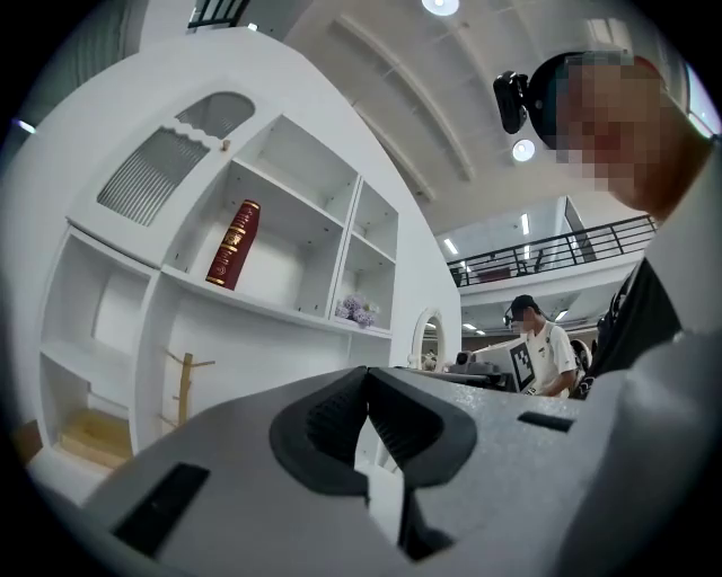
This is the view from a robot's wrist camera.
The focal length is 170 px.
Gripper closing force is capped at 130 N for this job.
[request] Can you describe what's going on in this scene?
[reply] A gripper with black jaws is held in front of a white shelving unit in a bright, high-ceilinged room with an upper railing. The shelves are mostly empty, with just a few decorative items on them. One person wearing head-mounted gear is close by on the right, and another in a cap and white shirt is further back.
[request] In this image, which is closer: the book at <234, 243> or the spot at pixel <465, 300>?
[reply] Weighing the book at <234, 243> against the spot at pixel <465, 300> for camera distance, the nearer is the book at <234, 243>.
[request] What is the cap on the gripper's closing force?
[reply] The closing force is capped at 130 N.
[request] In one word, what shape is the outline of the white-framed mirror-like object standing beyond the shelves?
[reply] Oval
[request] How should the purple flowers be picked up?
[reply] Gently, without crushing the petals.
